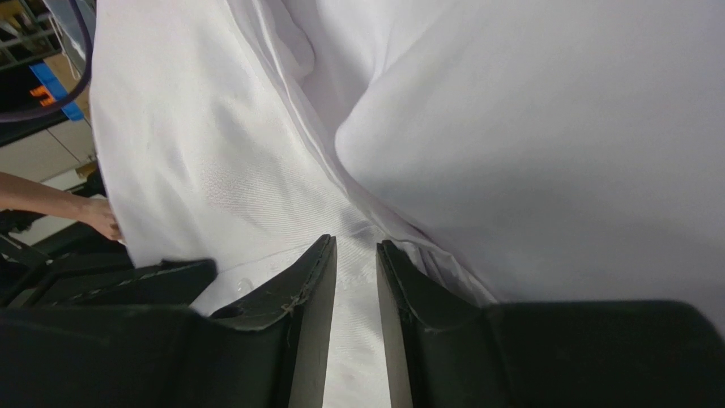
the white cloth at pixel (494,132) left-right offset ... right by 3.5 cm
viewer distance to the white cloth at pixel (494,132) ... 9.1 cm
